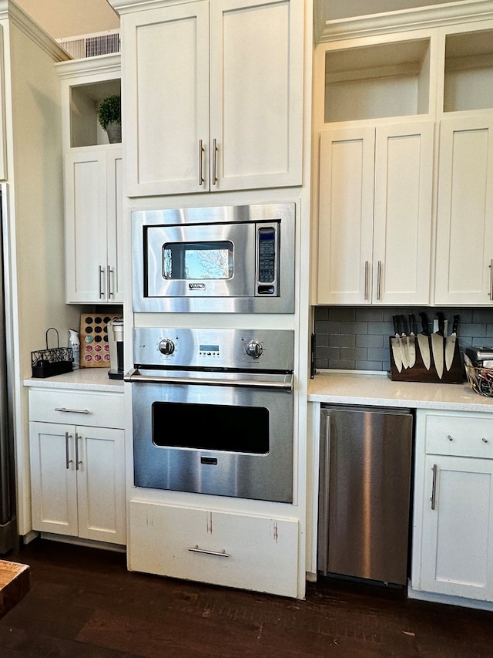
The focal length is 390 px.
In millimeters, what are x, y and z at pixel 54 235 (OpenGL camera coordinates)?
(-1142, 554, -2322)

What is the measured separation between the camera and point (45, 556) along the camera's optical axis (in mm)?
2084

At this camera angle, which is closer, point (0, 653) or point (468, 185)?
point (0, 653)

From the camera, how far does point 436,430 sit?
168 centimetres

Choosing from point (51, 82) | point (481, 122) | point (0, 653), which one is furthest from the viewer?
point (51, 82)

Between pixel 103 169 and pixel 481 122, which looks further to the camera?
pixel 103 169

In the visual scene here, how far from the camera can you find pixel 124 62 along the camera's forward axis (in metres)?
1.81

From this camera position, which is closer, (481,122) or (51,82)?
(481,122)

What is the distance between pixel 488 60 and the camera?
2.09 metres

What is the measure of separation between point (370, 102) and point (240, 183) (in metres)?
1.13

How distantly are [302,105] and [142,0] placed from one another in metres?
0.88

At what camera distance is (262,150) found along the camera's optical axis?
5.56 feet

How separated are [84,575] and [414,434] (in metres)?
1.73

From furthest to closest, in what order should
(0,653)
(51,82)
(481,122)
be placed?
1. (51,82)
2. (481,122)
3. (0,653)

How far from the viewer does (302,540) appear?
5.69ft

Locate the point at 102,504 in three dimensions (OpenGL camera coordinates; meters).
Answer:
(-0.75, -0.91, -2.03)

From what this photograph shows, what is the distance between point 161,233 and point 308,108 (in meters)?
0.83

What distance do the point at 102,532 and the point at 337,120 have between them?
264cm

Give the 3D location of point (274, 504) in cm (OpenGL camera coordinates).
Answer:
(13, -79, -175)

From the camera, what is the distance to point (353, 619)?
166cm

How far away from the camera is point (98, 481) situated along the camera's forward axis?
2.03m

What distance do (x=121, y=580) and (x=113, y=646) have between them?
39cm

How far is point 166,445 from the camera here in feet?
6.16
